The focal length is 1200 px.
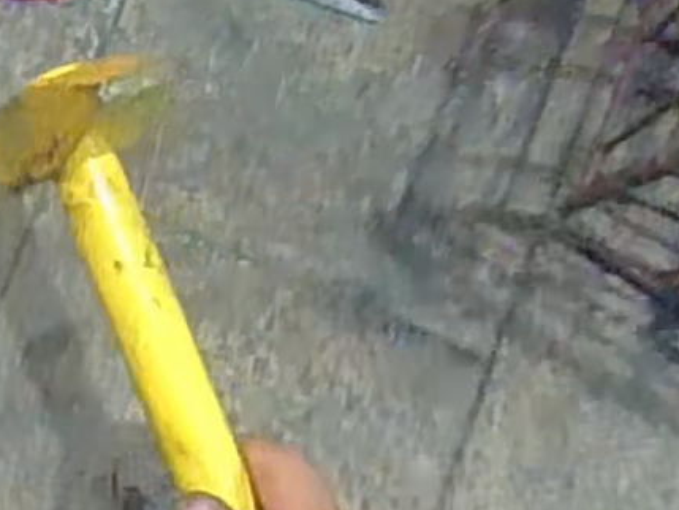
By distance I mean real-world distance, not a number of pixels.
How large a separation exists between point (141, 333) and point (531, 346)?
0.718 ft

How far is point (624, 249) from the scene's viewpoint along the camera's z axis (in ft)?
1.74

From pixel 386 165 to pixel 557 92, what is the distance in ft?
0.26

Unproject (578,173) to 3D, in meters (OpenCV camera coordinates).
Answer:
(0.098, -0.035, 0.530)

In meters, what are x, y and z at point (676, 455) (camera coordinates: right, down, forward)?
(0.135, 0.081, 0.540)

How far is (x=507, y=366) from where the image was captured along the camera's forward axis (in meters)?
0.52

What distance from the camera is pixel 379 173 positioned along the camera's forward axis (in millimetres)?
512

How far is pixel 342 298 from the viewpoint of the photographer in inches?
19.97

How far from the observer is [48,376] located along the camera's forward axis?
47.2 cm

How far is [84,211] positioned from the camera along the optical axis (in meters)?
0.35

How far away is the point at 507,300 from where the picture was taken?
1.714ft

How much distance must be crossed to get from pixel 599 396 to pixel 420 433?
76 mm

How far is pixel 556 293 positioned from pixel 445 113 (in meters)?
0.09

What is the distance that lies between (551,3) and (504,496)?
206 millimetres

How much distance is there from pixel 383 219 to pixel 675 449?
15.2 cm

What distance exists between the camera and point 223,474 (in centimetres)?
36.0

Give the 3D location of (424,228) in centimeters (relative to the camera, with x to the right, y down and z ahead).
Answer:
(3.4, -1.1, 51.7)

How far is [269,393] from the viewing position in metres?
0.50
